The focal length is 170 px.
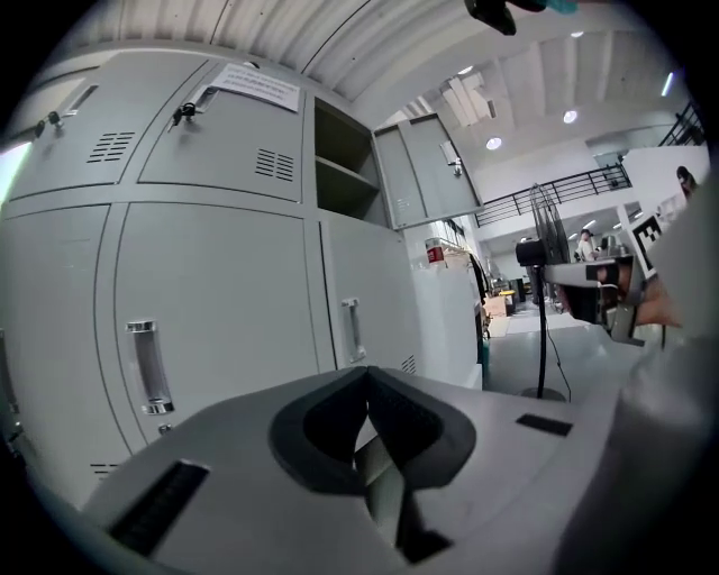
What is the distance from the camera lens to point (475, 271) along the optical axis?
206.6 cm

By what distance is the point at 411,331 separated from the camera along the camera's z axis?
0.407 metres

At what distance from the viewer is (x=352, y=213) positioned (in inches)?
22.97

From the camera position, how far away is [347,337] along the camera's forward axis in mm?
266

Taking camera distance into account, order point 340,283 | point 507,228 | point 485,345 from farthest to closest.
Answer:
point 507,228, point 485,345, point 340,283

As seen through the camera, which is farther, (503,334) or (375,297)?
(503,334)

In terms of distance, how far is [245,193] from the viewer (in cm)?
18.8

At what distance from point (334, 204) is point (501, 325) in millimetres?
3474

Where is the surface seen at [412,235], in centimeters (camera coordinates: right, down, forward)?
(15.1, -15.7, 48.6)

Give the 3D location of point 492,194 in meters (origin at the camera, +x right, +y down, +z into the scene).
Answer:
(3.616, -2.581, 3.687)

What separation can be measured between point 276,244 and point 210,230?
8.5cm

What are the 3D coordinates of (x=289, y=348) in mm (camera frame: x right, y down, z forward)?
(-96, 81, 207)

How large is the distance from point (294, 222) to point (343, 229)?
0.288 feet

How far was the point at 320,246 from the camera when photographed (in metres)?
0.256

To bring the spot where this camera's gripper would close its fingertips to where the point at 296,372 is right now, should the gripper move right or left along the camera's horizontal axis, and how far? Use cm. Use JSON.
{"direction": "left", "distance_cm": 9.9}

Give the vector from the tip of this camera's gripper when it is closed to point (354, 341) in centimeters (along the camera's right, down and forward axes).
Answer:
(-2.1, 3.7, 16.3)

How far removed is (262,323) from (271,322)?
0.44 inches

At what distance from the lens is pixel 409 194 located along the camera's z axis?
0.453 metres

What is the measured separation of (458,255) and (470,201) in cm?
178.1

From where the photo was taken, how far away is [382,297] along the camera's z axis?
342 millimetres

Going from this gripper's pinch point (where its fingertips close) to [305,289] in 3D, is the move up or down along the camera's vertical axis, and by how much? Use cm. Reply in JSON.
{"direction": "up", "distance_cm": 5.1}

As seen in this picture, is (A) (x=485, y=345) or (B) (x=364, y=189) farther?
(A) (x=485, y=345)

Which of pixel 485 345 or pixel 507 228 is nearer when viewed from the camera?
pixel 485 345

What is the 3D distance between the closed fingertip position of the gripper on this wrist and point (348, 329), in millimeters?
163

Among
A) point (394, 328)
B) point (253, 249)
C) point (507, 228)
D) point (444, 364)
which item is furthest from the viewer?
point (507, 228)

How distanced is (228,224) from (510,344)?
2877mm

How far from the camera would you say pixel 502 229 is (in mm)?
3810
